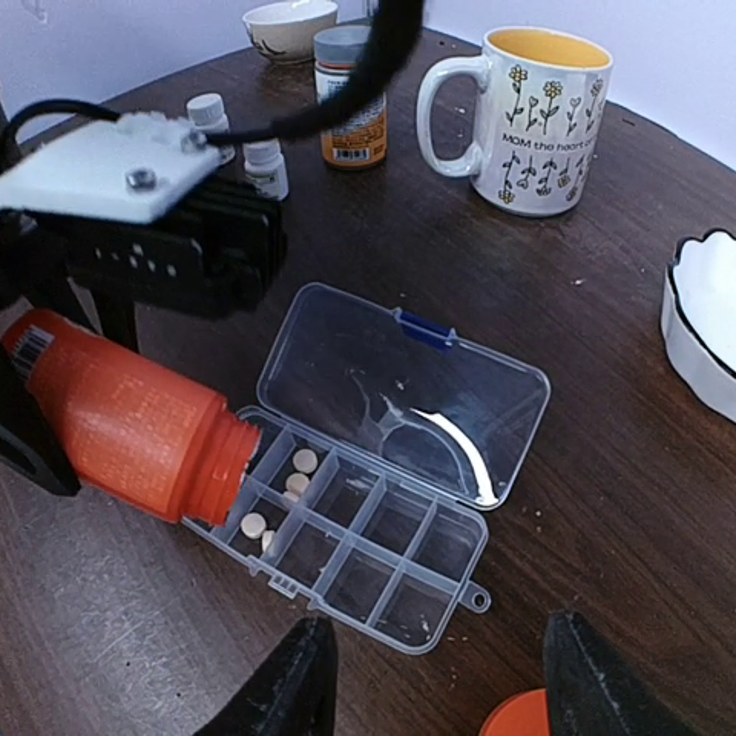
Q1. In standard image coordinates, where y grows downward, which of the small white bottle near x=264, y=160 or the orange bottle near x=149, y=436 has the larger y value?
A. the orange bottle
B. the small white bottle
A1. A

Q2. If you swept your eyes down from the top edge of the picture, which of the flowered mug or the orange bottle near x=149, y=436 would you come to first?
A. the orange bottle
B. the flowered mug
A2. B

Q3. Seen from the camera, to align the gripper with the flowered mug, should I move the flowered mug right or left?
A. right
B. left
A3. B

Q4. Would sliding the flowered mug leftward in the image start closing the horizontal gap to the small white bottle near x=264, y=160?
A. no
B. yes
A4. B

